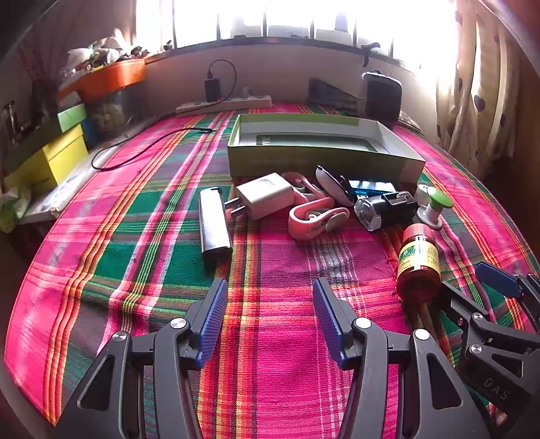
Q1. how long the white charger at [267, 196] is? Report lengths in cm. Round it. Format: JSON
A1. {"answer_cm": 5}

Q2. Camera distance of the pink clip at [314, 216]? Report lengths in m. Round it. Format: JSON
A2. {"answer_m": 0.15}

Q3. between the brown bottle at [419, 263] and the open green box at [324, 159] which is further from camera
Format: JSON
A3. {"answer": "open green box"}

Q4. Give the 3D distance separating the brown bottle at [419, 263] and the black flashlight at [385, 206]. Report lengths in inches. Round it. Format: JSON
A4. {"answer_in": 3}

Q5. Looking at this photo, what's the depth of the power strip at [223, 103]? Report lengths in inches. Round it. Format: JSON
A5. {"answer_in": 18}

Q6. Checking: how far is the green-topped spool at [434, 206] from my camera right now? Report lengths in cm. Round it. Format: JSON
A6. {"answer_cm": 16}

